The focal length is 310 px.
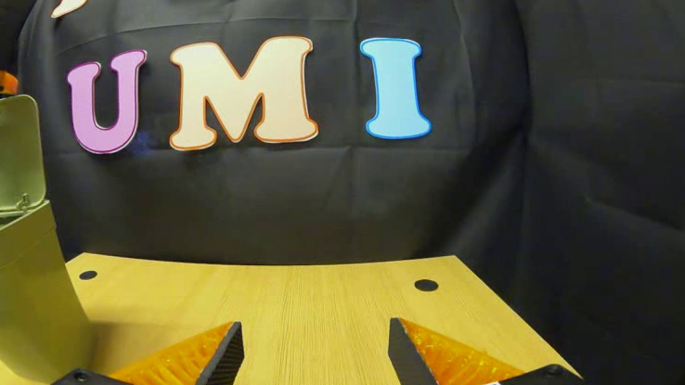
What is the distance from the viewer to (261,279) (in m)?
0.602

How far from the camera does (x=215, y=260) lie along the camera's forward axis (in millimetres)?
685

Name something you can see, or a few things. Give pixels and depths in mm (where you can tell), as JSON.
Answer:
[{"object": "upright lid", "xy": [2, 149]}, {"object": "light wooden desktop", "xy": [317, 333], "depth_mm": 436}, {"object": "bin", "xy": [2, 286]}]

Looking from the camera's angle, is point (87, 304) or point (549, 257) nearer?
point (87, 304)

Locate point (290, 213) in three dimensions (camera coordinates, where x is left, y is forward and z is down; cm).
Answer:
(12.3, 68.6, 5.7)

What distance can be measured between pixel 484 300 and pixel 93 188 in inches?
38.88

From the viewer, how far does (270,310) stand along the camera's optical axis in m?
0.494

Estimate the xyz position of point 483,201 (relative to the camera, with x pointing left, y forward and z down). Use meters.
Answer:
(-0.401, 0.772, 0.030)

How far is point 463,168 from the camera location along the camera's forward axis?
72.7 centimetres

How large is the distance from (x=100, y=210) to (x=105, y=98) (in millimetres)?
341

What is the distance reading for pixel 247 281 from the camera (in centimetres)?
59.0

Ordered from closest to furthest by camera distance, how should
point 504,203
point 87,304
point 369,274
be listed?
point 87,304
point 369,274
point 504,203

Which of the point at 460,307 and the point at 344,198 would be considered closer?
the point at 460,307

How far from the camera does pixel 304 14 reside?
619 mm

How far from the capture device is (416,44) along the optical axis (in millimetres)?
663

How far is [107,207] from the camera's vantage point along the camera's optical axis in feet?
1.961

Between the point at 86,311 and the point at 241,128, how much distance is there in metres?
0.573

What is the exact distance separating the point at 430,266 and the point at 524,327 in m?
0.314
